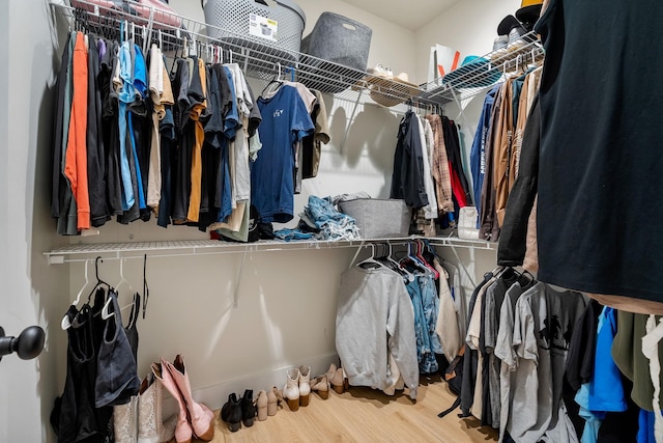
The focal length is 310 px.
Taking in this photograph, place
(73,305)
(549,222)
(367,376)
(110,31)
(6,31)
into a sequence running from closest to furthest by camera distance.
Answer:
1. (549,222)
2. (6,31)
3. (73,305)
4. (110,31)
5. (367,376)

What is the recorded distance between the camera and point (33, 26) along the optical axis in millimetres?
1033

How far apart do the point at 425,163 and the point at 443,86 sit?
57 centimetres

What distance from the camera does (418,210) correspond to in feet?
7.11

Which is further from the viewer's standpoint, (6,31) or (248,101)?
(248,101)

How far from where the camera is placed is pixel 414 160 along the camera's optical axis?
2012 millimetres

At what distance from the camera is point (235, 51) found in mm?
1640

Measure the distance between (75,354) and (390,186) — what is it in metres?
2.12

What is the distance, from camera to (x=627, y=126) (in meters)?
0.56

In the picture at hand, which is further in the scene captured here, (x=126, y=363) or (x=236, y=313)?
(x=236, y=313)

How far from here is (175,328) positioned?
172 cm

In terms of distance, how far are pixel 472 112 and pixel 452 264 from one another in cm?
113

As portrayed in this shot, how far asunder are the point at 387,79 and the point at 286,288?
4.95ft

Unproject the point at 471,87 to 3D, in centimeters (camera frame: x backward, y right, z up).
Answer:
(-209, 95, 90)

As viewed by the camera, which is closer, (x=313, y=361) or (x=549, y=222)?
(x=549, y=222)

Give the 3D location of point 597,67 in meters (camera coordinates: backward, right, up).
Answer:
(-0.60, 0.51, 0.30)

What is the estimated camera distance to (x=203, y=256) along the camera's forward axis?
5.86 feet

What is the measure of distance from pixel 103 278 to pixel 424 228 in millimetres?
1907

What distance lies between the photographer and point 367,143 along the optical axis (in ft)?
7.81

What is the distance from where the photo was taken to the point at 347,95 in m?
2.28

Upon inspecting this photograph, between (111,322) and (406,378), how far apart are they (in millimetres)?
1551

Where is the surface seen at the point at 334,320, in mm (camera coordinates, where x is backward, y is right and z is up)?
(-2252, 19, -716)

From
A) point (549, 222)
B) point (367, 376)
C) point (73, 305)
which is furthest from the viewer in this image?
point (367, 376)
